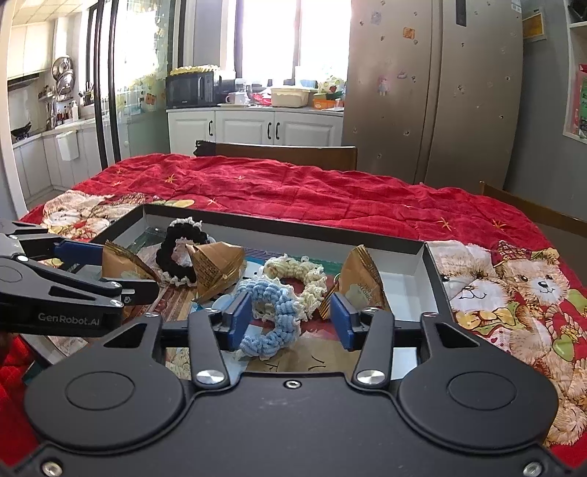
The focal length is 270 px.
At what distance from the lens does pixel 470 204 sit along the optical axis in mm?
433

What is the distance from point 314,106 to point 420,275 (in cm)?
172.7

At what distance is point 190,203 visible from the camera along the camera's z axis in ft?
1.273

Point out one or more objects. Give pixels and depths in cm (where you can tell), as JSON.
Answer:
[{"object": "blue scrunchie", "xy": [273, 312]}, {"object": "black scrunchie", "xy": [180, 257], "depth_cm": 24.2}, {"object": "shallow black box", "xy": [293, 224], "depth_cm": 26.7}, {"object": "fridge", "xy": [433, 91], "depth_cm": 103.2}, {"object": "cream scrunchie", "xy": [304, 278], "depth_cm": 22.9}]

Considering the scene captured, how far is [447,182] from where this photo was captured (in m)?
1.195

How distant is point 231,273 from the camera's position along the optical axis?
0.674 ft

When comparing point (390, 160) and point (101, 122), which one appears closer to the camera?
point (390, 160)

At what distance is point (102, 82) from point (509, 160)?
2.445m

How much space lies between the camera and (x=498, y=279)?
25.0 centimetres

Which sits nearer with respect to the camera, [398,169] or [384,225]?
[384,225]

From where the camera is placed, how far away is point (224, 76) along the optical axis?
1781 millimetres

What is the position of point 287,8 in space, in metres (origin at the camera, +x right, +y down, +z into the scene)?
(-0.034, -1.769, 1.647)

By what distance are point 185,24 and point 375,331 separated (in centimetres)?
264.4

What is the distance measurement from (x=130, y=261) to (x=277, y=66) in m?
2.177

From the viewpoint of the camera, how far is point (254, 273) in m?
0.246

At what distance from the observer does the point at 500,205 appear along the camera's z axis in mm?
429

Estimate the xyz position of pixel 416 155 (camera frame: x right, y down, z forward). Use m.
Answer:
(0.602, -0.363, 1.193)

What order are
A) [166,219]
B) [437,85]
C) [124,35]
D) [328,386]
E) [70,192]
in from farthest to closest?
[124,35] > [437,85] > [70,192] > [166,219] > [328,386]
